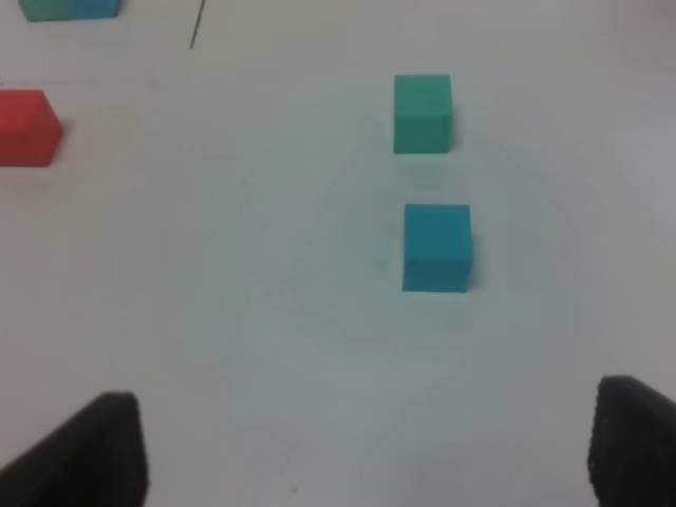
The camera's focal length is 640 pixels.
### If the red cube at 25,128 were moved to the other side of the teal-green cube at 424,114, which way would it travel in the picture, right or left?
right

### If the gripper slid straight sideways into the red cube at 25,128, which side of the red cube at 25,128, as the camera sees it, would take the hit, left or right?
right

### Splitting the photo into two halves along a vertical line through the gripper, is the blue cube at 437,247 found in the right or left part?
right

